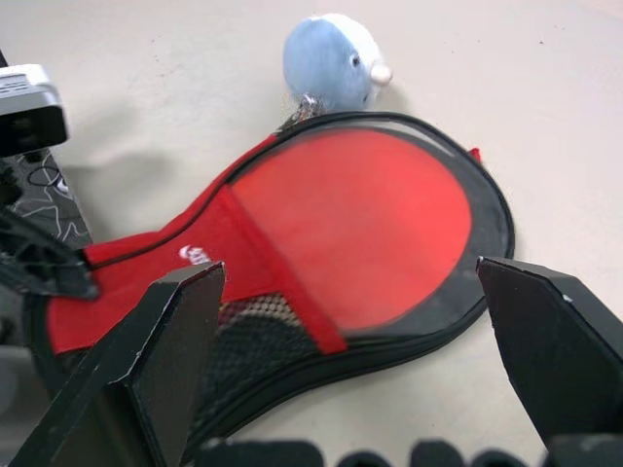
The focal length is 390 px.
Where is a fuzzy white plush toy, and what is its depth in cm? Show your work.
Location: (334, 65)
Edge pixels: (306, 18), (356, 109)
Span in the image = √((356 - 306)² + (109 - 18)²) = 104 px
Physical span ≈ 7.3 cm
Distance from the camera = focal length · physical span / span in the image = 390 · 7.3 / 104 = 27.4 cm
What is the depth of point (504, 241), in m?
0.23
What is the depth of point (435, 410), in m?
0.18
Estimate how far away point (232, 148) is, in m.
0.28
